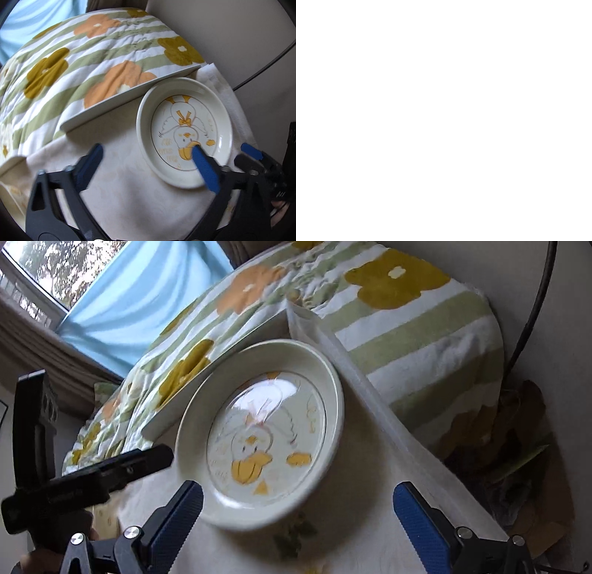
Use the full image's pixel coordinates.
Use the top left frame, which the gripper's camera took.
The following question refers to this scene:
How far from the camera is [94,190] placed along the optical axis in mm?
123

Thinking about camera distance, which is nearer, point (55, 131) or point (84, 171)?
point (84, 171)

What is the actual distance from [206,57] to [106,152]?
2.618 feet

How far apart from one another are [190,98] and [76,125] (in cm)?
19.0

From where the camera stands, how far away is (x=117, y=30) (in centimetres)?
52.5

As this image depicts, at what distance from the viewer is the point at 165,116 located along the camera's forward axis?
0.177m

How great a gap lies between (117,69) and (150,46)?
0.246 m

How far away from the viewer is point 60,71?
369 mm

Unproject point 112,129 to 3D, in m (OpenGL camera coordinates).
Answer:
(-0.052, -0.022, -0.161)

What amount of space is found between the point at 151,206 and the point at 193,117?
0.159 m

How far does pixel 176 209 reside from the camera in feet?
0.441

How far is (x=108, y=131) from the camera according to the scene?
158mm

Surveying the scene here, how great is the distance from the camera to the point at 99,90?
1.249 feet

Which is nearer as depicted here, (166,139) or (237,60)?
(166,139)

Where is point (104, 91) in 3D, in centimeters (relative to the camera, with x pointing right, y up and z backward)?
(-15.5, 8.3, -38.6)

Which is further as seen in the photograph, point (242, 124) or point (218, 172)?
point (242, 124)

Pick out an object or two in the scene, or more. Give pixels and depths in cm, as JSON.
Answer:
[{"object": "pale floral cloth", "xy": [129, 195], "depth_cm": 13.3}, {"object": "cream plate", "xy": [185, 111], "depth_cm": 18.3}]

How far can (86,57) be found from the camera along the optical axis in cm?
41.3
